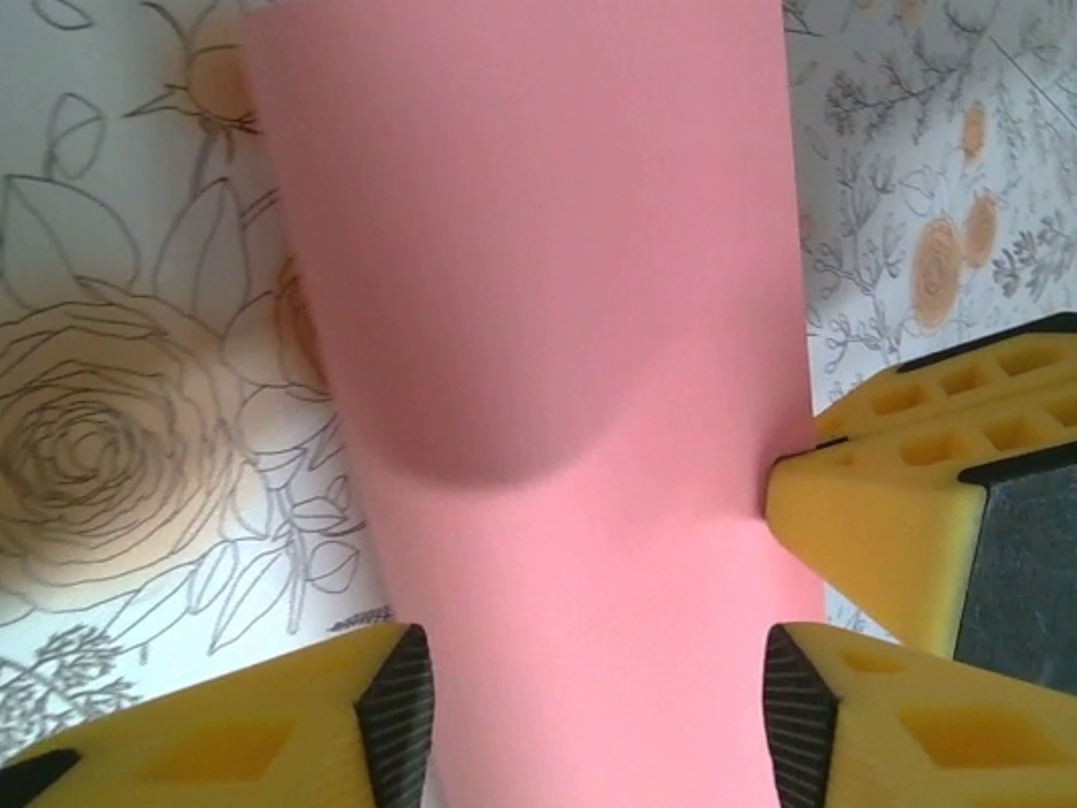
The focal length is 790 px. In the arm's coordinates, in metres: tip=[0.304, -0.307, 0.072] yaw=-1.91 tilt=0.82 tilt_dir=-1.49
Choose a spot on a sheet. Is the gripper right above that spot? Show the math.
Sheet: at (557, 286)
Spot straight below the gripper: (412, 564)
Error right in the picture ≈ 0.014 m
Error up in the picture ≈ 0.043 m
Picture right, in the arm's axes = (cos(yaw), sin(yaw)) = (cos(-1.91), sin(-1.91)) = (-0.333, -0.943)
Picture up, in the arm's axes = (-sin(yaw), cos(yaw)) = (0.943, -0.333)
Move = error right × picture right + error up × picture up = 0.014 × (-0.333, -0.943) + 0.043 × (0.943, -0.333) = (0.036, -0.028) m
Target = tip + move = (0.304, -0.307) + (0.036, -0.028) = (0.340, -0.335) m
Length of the move = √(0.036² + (-0.028)²) = 0.046 m
Lined up (within 0.02 m)? 0.046 ≥ 0.02, so no
